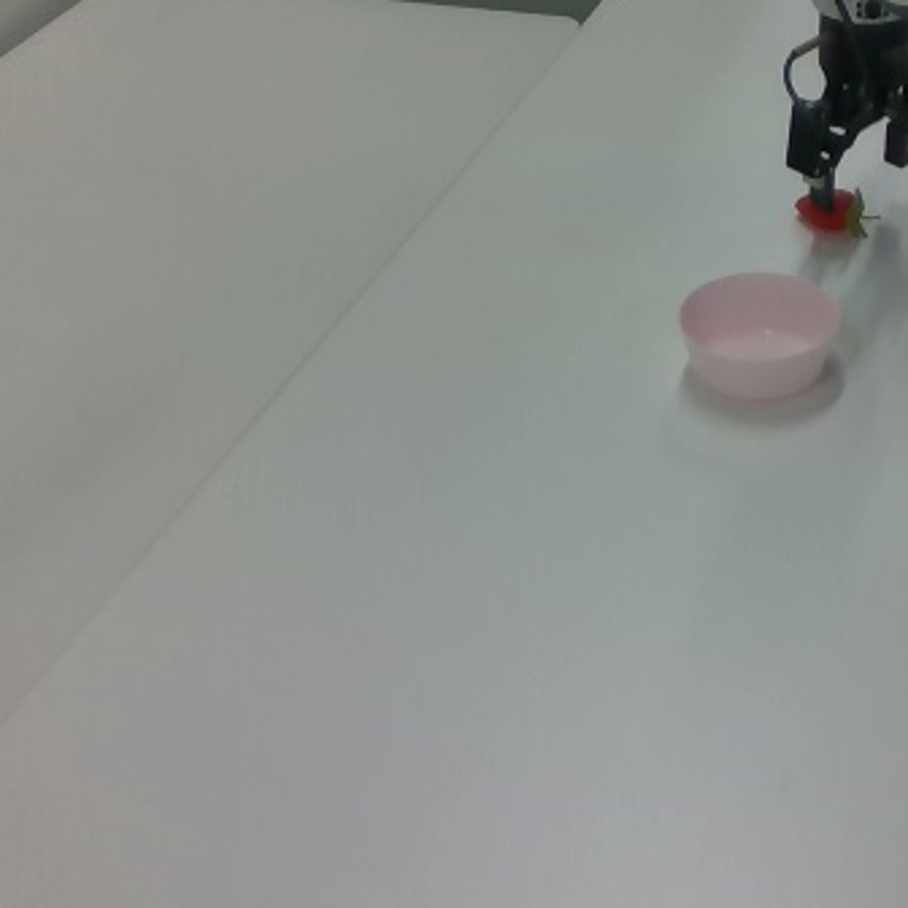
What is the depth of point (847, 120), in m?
1.31
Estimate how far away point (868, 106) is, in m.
1.31
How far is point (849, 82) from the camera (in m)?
1.28
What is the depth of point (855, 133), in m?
1.32
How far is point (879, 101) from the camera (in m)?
1.33
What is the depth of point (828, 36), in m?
1.28
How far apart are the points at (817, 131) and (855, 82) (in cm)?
4.7
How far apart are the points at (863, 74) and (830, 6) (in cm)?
6.1
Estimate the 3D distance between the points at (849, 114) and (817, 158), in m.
0.04
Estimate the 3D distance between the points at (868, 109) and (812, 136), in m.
0.06
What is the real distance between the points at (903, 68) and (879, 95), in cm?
4.4
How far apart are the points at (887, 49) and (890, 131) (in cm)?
13.4
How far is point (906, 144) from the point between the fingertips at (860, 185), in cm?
5.1
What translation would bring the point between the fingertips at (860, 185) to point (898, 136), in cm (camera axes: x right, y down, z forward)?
3.2, -4.1, 0.1
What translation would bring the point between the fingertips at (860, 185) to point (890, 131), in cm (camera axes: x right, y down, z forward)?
2.6, -4.6, 0.6
